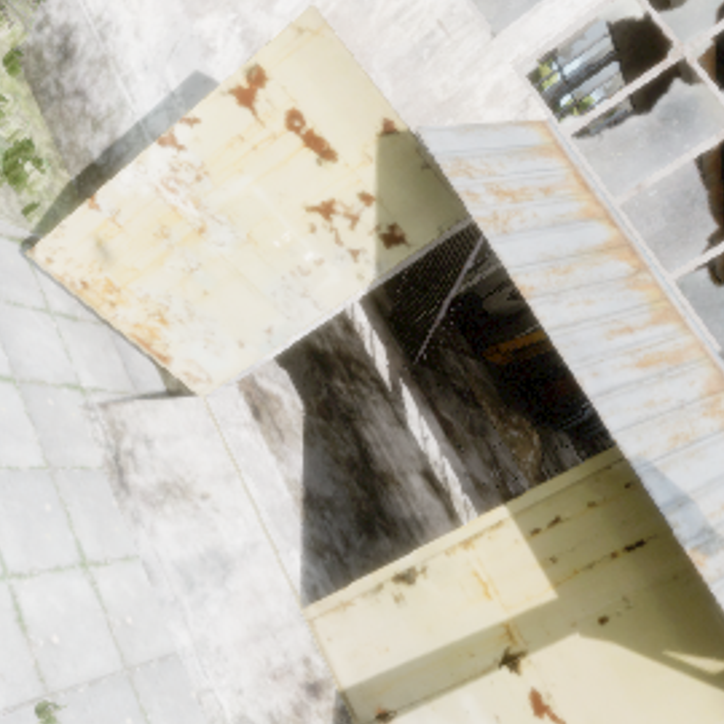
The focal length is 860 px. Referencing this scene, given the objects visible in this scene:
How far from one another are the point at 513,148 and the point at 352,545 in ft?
19.2

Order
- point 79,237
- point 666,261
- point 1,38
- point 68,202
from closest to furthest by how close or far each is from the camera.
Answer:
point 79,237 → point 68,202 → point 1,38 → point 666,261

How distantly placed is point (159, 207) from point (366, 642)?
5.11 m

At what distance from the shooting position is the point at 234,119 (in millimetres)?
8200

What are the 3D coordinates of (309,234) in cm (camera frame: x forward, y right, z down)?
(917, -62, -135)

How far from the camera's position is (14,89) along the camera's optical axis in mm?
11587

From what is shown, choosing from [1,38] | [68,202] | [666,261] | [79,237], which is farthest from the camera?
[666,261]

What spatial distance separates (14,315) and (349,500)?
5894 mm

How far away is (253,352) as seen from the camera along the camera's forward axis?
10050 millimetres

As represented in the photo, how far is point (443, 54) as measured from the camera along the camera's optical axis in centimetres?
971

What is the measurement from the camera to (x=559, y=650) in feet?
28.3

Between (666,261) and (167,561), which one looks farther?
(666,261)

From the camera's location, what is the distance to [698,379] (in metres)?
8.06

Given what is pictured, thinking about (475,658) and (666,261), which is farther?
(666,261)

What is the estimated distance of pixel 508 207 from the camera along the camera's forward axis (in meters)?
8.00

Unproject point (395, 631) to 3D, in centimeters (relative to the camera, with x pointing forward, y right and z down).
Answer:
(921, 29, 286)

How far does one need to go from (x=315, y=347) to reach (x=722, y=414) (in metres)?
8.32

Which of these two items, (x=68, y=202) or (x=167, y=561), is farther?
(x=68, y=202)

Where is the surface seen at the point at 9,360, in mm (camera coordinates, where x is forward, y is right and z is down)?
(8165, -3561, -8)

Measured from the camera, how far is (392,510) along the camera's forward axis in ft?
46.0

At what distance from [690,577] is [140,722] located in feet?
16.6

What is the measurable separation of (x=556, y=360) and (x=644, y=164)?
17864 mm

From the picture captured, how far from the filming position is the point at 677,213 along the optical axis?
123ft
